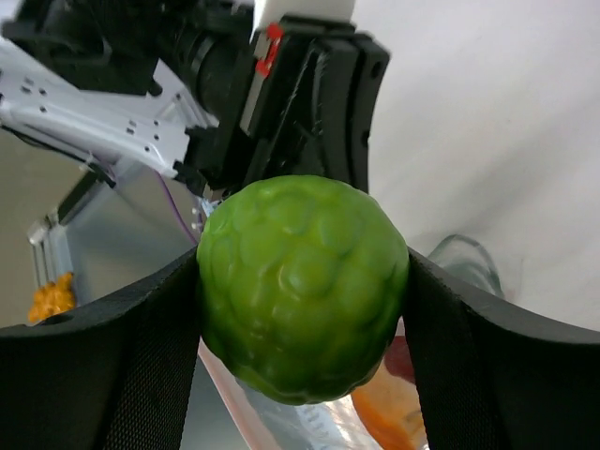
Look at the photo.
please estimate depth for the surface at [213, 323]
Use a full sentence.
The distance from the camera to the surface at [213, 323] is 0.113 m.

Work out whether the surface at [577, 263] or the surface at [430, 322] is the more distant one. Use a full sentence.
Of the two, the surface at [577, 263] and the surface at [430, 322], the farther is the surface at [577, 263].

Compared with the surface at [473, 191], is the surface at [95, 169] farther from the camera? (yes/no)
yes

How long would a straight line from the surface at [428, 189] to the surface at [95, 169] be? Use a full sentence.
Taking depth into account, the surface at [428, 189] and the surface at [95, 169] are 0.722 m apart.

